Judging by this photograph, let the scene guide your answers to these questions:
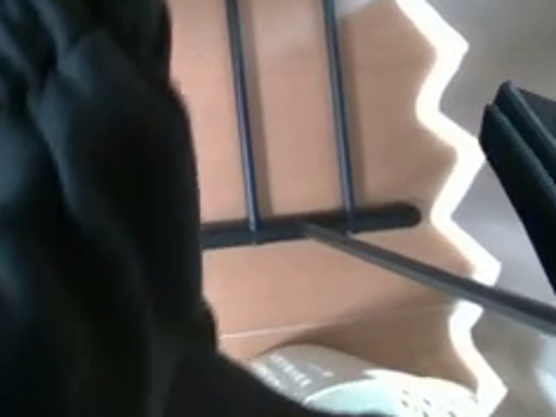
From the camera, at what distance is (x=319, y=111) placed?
1312mm

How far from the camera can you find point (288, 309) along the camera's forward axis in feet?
4.349

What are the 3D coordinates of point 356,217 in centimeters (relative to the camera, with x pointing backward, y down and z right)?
(-131.9, 1.3, 12.7)

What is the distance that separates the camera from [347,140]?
1328 millimetres

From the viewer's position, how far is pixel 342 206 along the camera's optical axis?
1.331 meters

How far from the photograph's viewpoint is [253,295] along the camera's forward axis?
4.288 ft

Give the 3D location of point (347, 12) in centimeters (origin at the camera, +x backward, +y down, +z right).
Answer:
(-131.2, -33.5, 11.6)

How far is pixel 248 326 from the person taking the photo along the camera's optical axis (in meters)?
1.310

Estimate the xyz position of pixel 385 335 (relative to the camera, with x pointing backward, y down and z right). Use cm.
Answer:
(-137.6, 21.5, 17.8)

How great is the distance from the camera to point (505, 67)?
1.174 metres

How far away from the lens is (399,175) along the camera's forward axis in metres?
1.359

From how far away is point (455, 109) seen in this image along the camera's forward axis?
131.0 centimetres
